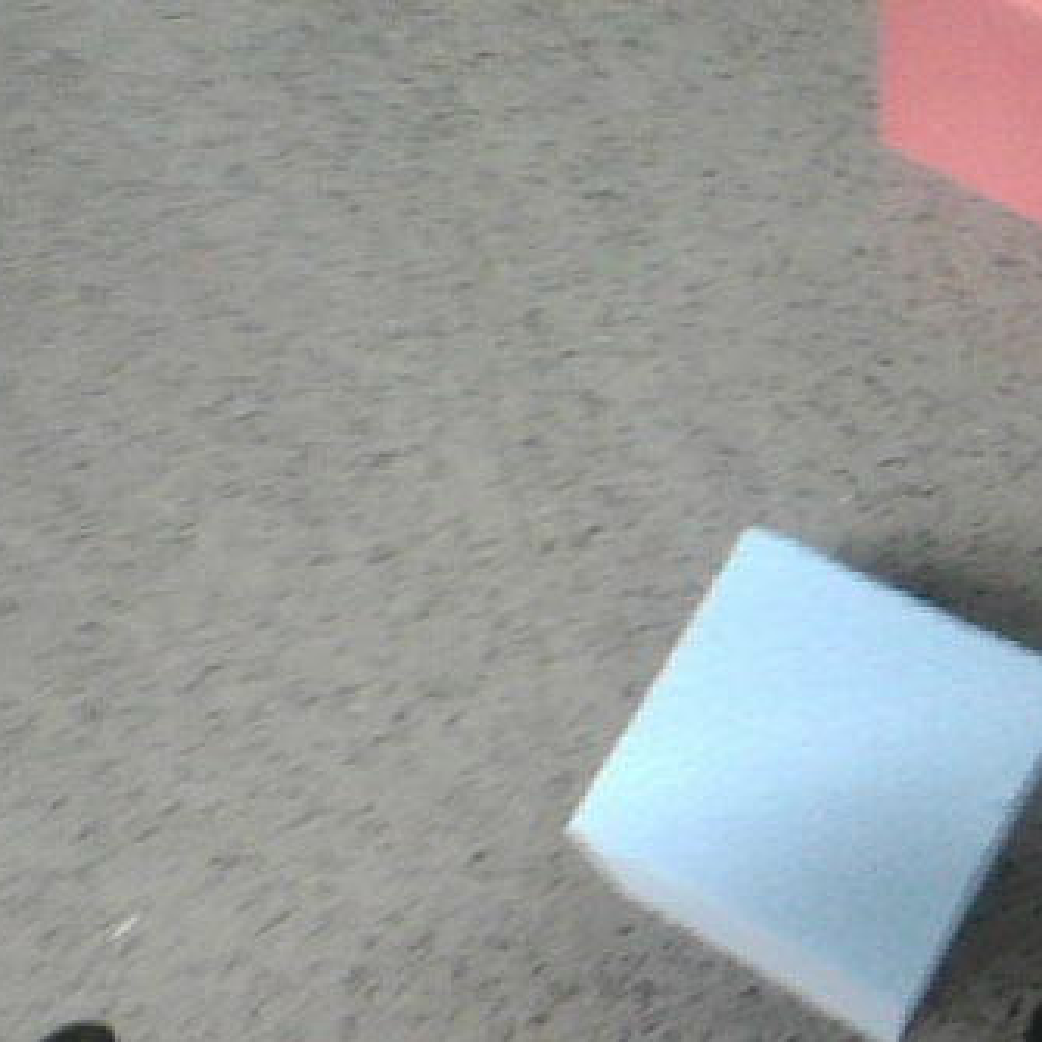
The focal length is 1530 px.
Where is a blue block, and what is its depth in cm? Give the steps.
Location: (822, 769)
Edges: (655, 684), (989, 864)
Size in the image = sqrt((989 - 655)^2 + (864 - 684)^2) = 379 px
Actual size: about 6.0 cm
Depth = focal length * actual size / size in the image = 1530 * 6.0 / 379 = 24.2 cm
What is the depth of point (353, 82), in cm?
37.7
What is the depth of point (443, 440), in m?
0.342
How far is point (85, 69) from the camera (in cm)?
39.4
